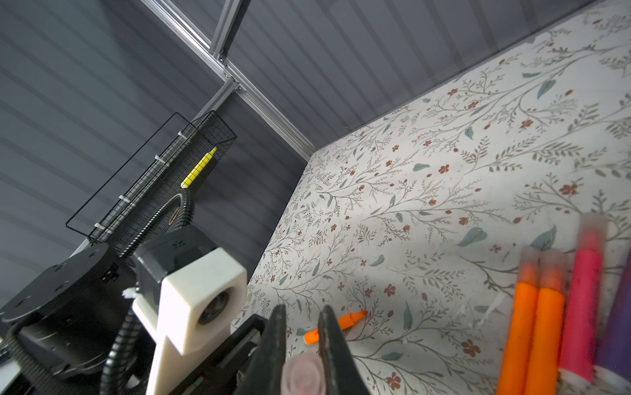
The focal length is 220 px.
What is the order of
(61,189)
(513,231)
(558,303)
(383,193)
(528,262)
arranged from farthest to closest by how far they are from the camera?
(61,189) → (383,193) → (513,231) → (528,262) → (558,303)

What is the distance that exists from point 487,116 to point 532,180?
5.59 inches

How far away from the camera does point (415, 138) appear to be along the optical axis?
1.479ft

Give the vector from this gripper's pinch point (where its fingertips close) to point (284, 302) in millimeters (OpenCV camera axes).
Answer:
(-40, 167, 375)

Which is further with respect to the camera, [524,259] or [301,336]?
[524,259]

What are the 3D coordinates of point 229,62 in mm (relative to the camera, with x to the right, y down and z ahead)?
(-251, -415, 749)

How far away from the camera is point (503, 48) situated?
432 millimetres

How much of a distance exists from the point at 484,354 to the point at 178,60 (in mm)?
899

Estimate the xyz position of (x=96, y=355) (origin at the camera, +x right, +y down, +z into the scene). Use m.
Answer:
(-0.135, 0.099, 0.144)

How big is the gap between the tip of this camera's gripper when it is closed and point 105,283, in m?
0.14

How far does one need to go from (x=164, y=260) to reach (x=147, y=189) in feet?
1.92

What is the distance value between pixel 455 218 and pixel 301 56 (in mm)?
554

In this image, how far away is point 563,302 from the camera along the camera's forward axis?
0.18 meters

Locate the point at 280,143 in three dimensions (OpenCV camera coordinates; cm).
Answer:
(-9.2, -17.8, 84.7)

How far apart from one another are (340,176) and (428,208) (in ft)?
0.93

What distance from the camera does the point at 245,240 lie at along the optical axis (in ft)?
2.34

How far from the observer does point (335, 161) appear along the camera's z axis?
0.68 metres

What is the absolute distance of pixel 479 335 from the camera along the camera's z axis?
21.4 centimetres

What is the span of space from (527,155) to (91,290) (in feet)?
1.46

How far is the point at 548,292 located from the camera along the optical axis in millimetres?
188

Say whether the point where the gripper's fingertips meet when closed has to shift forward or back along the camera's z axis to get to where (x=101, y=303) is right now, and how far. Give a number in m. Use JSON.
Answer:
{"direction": "forward", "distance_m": 0.048}

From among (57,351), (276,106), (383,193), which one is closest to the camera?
(57,351)

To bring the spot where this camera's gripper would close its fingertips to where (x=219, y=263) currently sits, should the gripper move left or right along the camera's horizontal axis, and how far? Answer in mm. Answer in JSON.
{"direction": "left", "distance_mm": 39}

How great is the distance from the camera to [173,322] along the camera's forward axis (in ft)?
0.30

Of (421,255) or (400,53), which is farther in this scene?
(400,53)

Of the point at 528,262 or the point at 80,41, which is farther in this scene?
the point at 80,41

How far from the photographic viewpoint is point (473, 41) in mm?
443
